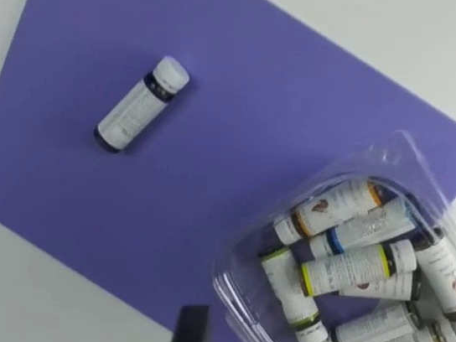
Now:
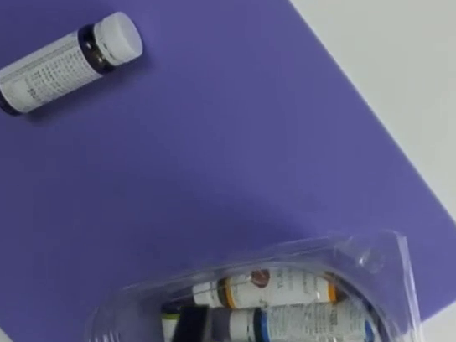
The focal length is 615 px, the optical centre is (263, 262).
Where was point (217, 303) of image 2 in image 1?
[297, 236]
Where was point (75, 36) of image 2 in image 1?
[142, 83]
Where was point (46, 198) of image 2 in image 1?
[152, 206]
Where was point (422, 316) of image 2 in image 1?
[448, 196]
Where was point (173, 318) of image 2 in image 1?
[269, 257]
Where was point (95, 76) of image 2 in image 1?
[163, 105]
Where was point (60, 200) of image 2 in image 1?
[163, 204]
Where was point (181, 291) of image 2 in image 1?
[266, 235]
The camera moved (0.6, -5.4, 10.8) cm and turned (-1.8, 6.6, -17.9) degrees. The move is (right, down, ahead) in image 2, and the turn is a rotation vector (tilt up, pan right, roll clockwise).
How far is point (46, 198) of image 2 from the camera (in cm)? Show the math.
Match in image 1: (152, 206)
Lens distortion: small
Corrected for the turn = (152, 206) rotated by (1.8, -6.6, 17.9) degrees = (104, 141)
Disparity in x = 104 − 46 = 58 px
Pixels from centre = 104 − 263 = -159 px
Depth = (focal length × move right − pixels from centre × move ahead) ÷ disparity = (615 × 0.6 − (-159) × 10.8) ÷ 58 = (369 − (-1717.2)) ÷ 58 = 2086.2 ÷ 58 = 36.0 cm
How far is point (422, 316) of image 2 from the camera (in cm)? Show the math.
Match in image 1: (448, 196)
Lens distortion: small
Corrected for the turn = (448, 196) rotated by (1.8, -6.6, 17.9) degrees = (388, 227)
Disparity in y = 227 − 316 = -89 px
Pixels from centre = 227 − 262 = -35 px
Depth = (focal length × move down − pixels from centre × move ahead) ÷ disparity = (615 × (-5.4) − (-35) × 10.8) ÷ (-89) = (-3321 − (-378)) ÷ (-89) = -2943 ÷ (-89) = 33.1 cm
